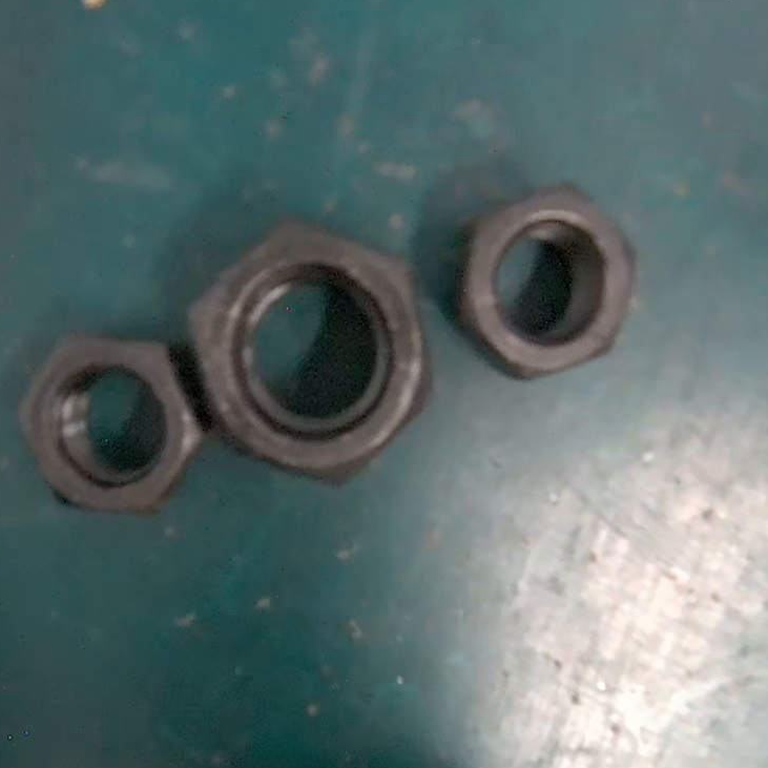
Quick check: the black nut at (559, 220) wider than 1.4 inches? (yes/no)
no

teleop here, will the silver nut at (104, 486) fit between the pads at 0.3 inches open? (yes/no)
no

